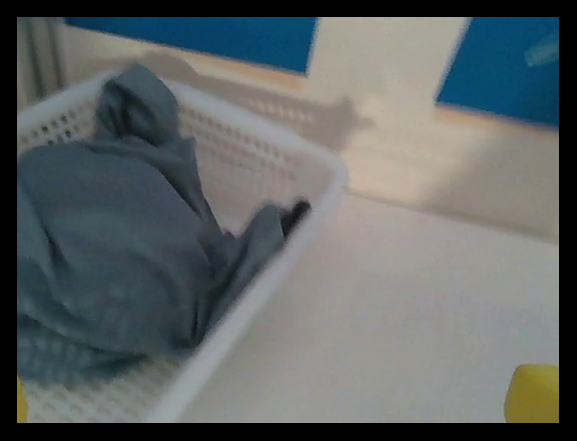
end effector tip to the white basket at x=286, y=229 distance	257 mm
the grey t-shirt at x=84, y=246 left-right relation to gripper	Left
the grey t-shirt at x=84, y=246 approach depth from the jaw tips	206 mm
